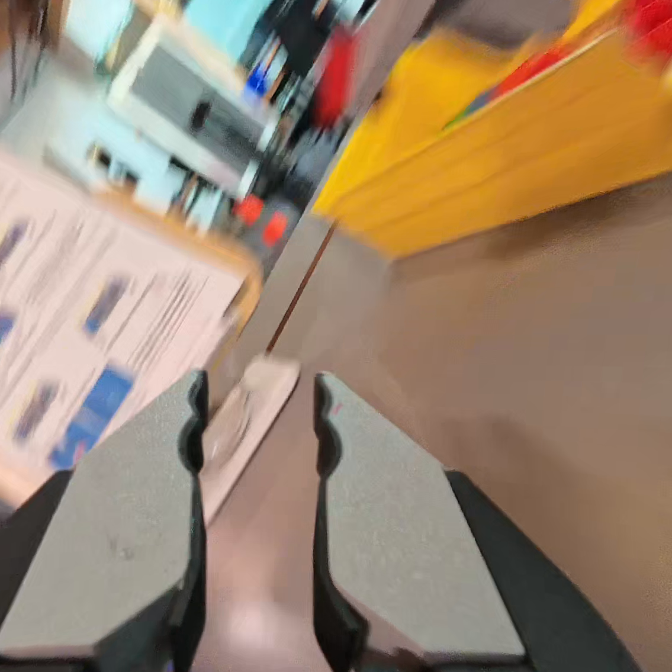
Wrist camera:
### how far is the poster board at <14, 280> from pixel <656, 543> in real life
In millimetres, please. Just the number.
564

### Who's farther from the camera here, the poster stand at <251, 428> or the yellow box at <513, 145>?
poster stand

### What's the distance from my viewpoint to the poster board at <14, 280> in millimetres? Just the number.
476

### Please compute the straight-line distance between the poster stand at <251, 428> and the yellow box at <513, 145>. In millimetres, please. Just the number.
369

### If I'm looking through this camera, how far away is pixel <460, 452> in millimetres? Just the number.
317

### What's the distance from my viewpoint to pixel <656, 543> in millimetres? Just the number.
214

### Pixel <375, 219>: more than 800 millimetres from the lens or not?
No

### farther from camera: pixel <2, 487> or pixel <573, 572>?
pixel <2, 487>

